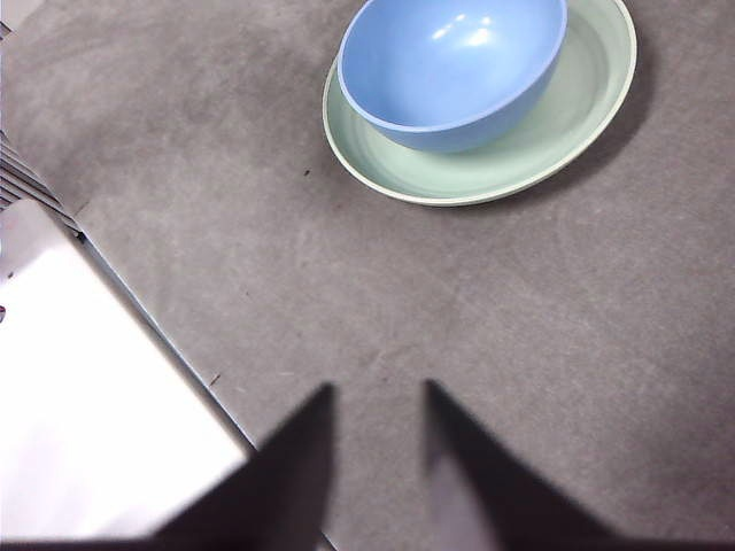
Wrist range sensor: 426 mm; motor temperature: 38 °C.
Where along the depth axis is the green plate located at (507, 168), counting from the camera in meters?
~0.318m

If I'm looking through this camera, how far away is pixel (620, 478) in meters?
~0.242m

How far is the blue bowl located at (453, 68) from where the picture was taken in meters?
~0.365m

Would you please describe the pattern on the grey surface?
Mottled, with small dark marks

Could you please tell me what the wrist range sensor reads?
The wrist range sensor reads 426 mm.

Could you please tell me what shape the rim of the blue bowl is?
The rim of the blue bowl is round.

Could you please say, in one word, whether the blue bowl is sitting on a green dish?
Yes

